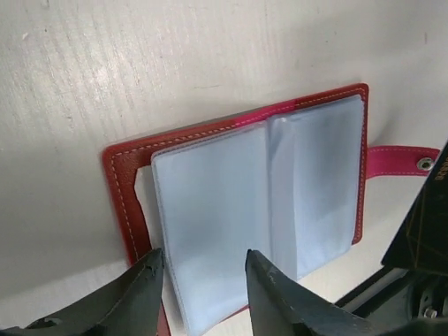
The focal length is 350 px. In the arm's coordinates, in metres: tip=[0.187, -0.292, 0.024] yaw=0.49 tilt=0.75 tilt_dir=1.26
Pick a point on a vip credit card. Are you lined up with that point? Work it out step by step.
Vip credit card: pixel (441, 238)
Where the gripper would land if lowered vertically: (192, 250)
Gap right in the image ≈ 0.097 m
Gap up in the image ≈ 0.004 m
Image right, in the arm's axes = (cos(yaw), sin(yaw)) = (cos(0.49), sin(0.49)) = (0.882, 0.471)
Image up, in the arm's axes = (-sin(yaw), cos(yaw)) = (-0.471, 0.882)
Move = gap right × image right + gap up × image up = 0.097 × (0.882, 0.471) + 0.004 × (-0.471, 0.882) = (0.084, 0.049) m
Goal = tip + move = (0.187, -0.292) + (0.084, 0.049) = (0.271, -0.243) m
Length of the move = √(0.084² + 0.049²) = 0.097 m
Lined up (within 0.02 m)? 0.097 ≥ 0.02, so no
